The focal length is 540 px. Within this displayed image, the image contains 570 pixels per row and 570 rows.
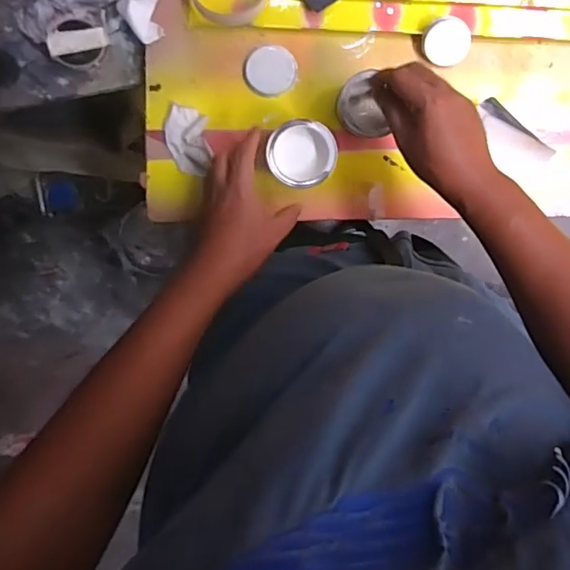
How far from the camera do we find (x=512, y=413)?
323 mm

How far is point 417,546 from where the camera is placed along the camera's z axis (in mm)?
259

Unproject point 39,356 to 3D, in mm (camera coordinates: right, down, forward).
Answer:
(-527, 135, 1425)

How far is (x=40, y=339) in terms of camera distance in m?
1.405

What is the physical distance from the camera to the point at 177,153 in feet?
2.061

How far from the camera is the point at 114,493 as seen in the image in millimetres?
455

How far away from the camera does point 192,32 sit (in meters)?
0.597

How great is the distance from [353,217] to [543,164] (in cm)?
25.1

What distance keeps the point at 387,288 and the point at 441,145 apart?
0.426 ft

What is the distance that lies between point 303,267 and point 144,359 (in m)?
0.179

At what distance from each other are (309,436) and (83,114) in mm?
925

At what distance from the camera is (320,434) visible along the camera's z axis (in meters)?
0.302

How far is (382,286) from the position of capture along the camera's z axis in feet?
1.379

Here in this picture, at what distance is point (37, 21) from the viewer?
604 mm

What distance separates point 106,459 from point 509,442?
0.911 feet

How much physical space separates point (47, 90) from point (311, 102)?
297mm

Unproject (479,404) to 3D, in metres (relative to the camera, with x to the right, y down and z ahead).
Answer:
(0.114, 0.068, 0.320)

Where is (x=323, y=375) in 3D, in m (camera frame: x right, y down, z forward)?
(0.026, 0.050, 0.338)
